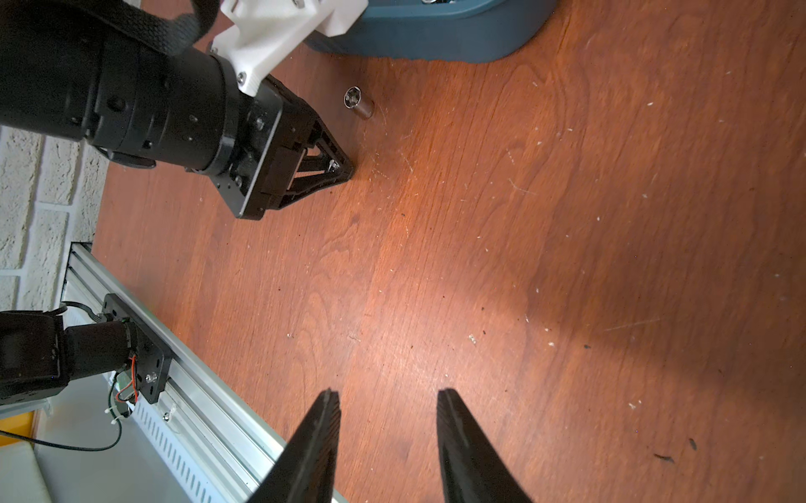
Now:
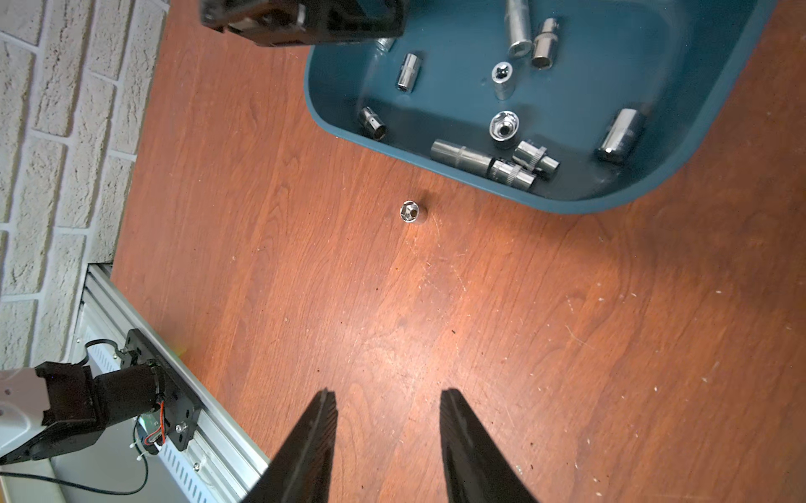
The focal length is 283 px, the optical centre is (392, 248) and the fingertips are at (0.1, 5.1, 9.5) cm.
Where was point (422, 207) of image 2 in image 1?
[369, 99]
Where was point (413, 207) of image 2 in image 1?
[355, 93]
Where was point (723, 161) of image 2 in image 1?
out of view
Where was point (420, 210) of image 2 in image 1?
[366, 100]
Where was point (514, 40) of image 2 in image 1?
out of view
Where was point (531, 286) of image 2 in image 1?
[473, 148]
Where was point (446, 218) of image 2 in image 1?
[392, 105]
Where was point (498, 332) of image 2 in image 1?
[444, 203]
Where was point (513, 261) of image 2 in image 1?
[455, 129]
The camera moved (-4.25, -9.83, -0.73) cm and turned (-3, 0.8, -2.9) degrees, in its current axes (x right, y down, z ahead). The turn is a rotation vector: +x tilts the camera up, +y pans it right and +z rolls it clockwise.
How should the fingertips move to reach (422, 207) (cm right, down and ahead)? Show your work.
In image 1: (369, 99)
Lens distortion: small
Corrected for the turn = (369, 99) rotated by (3, -0.8, 2.9) degrees = (372, 78)
Parallax in y = 78 - 207 = -129 px
Pixels from centre = 78 - 248 = -170 px
Depth = (focal length * move down - pixels from centre * move ahead) / parallax = (283 * (-9.83) - (-170) * (-0.73)) / (-129) = (-2781.89 - 124.1) / (-129) = -2905.99 / (-129) = 22.5 cm
Right of the camera ~ 2.4 cm
Down from the camera ~ -3.1 cm
From the fingertips = (right, down, depth) - fingertips = (2.4, -3.1, 22.5) - (0.1, 5.1, 9.5) = (2.3, -8.2, 13.0) cm
Would closing now pinch that exact spot? no
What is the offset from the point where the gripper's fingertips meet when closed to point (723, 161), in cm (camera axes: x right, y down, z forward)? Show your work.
In image 1: out of view, so can't triangulate
Depth by eye ~ 16.1 cm
Right of the camera ~ 19.0 cm
Down from the camera ~ -4.7 cm
From the fingertips = (right, down, depth) - fingertips = (19.0, -4.7, 16.1) - (0.1, 5.1, 9.5) = (18.9, -9.8, 6.6) cm
Would closing now pinch that exact spot? no
